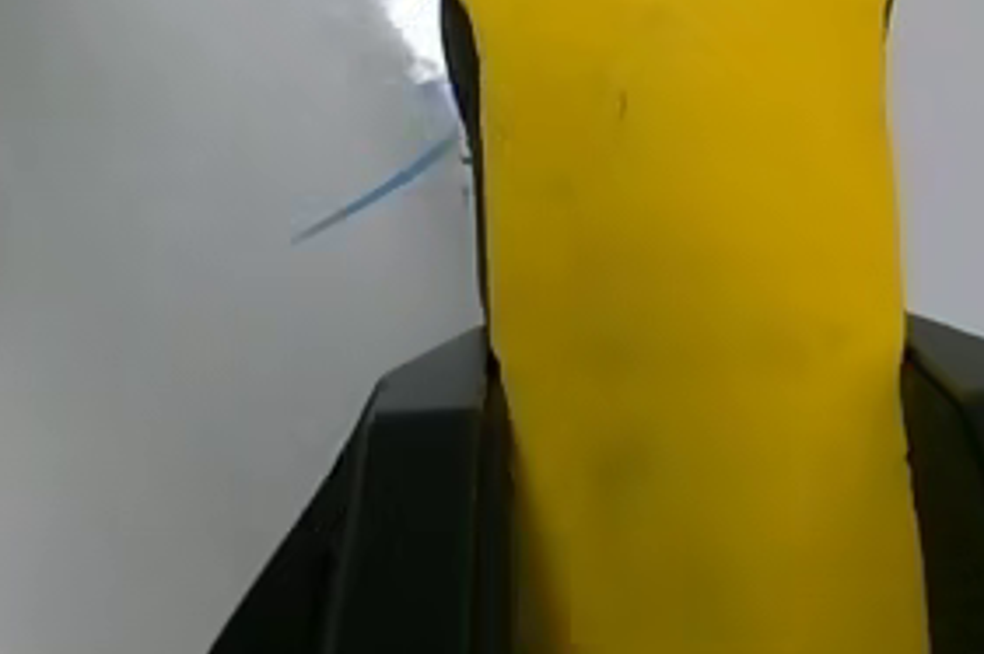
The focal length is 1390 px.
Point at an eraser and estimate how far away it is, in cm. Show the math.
Position in the image: (677, 292)
Endpoints: (483, 302), (903, 288)
Size in pixels = √((903 - 483)² + (302 - 288)²) = 420 px
Physical size ≈ 2.7 cm
Distance from the camera = focal length × physical size / size in pixels = 1390 × 2.7 / 420 = 8.9 cm
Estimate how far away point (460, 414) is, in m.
0.081
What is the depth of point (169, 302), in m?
0.167
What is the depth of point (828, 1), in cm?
9.6
